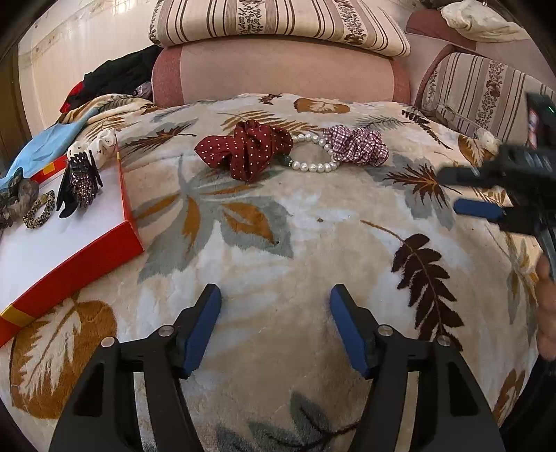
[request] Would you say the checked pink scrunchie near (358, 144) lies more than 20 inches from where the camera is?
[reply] No.
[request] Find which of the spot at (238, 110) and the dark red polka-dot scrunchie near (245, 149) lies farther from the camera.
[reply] The farther one is the spot at (238, 110).
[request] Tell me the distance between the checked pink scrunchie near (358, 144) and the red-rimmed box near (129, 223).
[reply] It comes to 8.8 inches.
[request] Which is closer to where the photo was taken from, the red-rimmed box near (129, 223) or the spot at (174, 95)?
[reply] Should be the red-rimmed box near (129, 223).
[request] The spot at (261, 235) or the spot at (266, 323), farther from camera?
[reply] Farther: the spot at (261, 235)
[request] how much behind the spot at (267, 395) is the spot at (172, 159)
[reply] Something like 5.3 inches.
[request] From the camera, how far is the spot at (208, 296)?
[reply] Roughly 3.9 inches from the viewpoint.
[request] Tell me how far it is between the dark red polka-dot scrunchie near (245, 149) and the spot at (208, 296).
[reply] Best guess: 5.3 inches.
